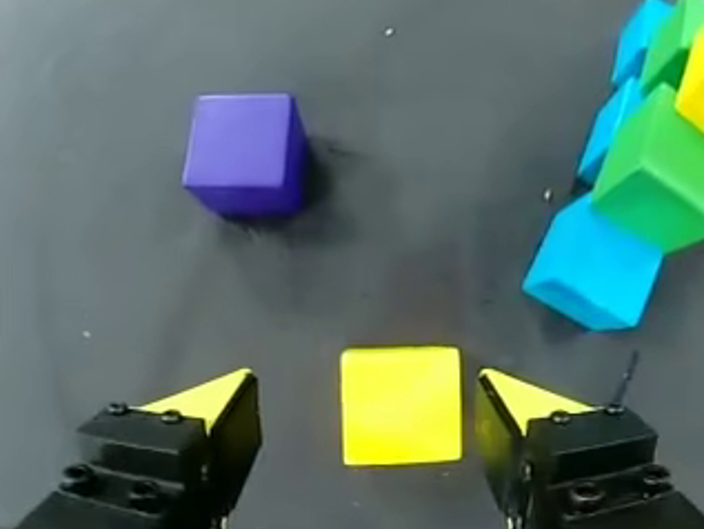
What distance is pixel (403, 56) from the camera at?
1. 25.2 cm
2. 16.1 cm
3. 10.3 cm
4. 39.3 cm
2
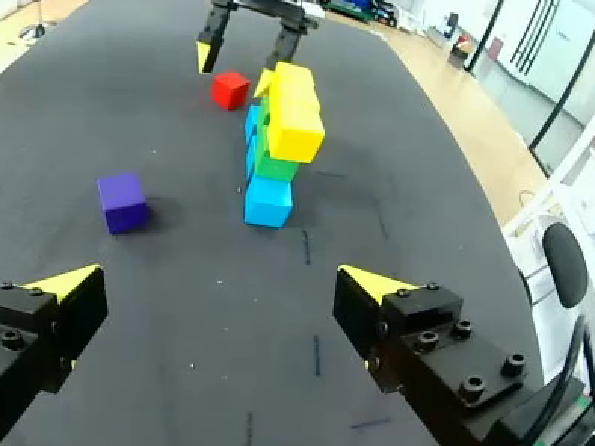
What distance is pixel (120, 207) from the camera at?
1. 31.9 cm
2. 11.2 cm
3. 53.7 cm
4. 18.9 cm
4
